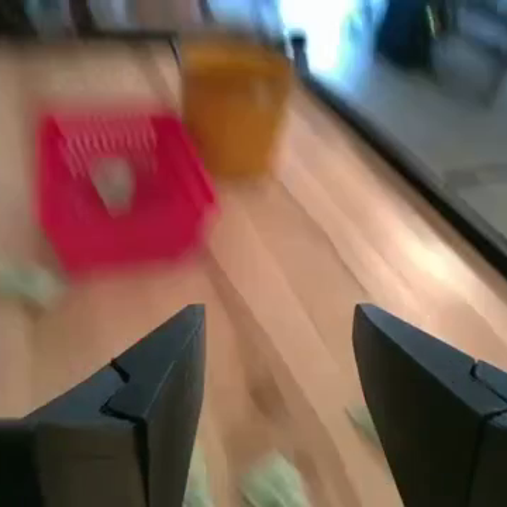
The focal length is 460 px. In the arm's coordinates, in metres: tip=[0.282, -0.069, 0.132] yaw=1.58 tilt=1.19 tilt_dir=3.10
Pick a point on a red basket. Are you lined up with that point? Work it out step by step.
Red basket: at (100, 238)
Where the gripper would land if it went straight down: below the image
Error right in the image: about -0.089 m
Error up in the image: about 0.150 m
Image right, in the arm's axes = (cos(yaw), sin(yaw)) = (cos(1.58), sin(1.58)) = (-0.009, 1.000)
Image up, in the arm's axes = (-sin(yaw), cos(yaw)) = (-1.000, -0.009)
Move = error right * image right + error up * image up = -0.089 * (-0.009, 1.000) + 0.150 * (-1.000, -0.009) = (-0.149, -0.090) m
Goal = tip + move = (0.282, -0.069) + (-0.149, -0.090) = (0.133, -0.159) m
Distance to move = sqrt((-0.149)^2 + (-0.090)^2) = 0.174 m
Lined up (within 0.02 m)? 0.174 >= 0.02, so no
